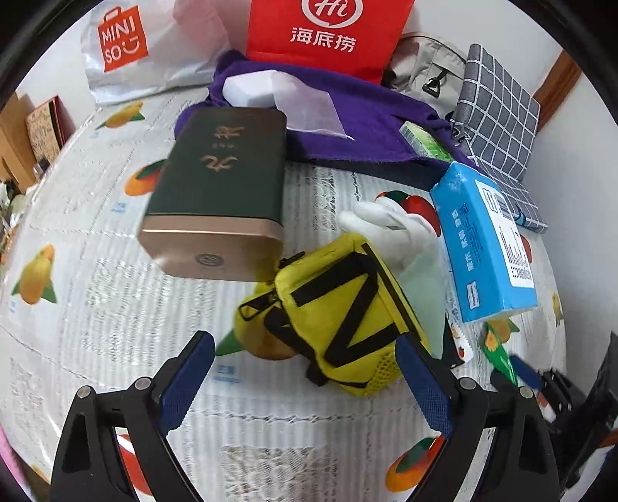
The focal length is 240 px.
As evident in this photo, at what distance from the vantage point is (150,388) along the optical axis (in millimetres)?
62

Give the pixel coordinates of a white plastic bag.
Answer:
(154, 46)

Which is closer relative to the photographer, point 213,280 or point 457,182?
point 213,280

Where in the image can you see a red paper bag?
(328,34)

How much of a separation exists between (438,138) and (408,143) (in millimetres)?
48

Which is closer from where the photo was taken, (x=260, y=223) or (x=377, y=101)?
(x=260, y=223)

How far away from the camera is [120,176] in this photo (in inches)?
6.83

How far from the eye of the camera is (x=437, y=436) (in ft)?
0.452

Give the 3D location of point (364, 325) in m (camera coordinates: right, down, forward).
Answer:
(0.038, 0.036, 0.145)

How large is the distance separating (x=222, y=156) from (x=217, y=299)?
0.093m

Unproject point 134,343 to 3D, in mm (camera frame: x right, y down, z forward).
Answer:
(-117, 52, 126)

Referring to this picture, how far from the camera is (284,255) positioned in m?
0.176

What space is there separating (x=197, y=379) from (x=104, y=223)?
0.568 ft

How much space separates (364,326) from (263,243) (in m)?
0.082

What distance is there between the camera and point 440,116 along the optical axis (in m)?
0.312

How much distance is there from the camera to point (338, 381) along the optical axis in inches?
5.23

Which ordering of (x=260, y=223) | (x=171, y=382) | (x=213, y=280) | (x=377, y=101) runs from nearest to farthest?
1. (x=171, y=382)
2. (x=260, y=223)
3. (x=213, y=280)
4. (x=377, y=101)

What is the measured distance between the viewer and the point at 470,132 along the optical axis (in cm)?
27.4

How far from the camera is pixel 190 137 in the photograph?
0.127 m
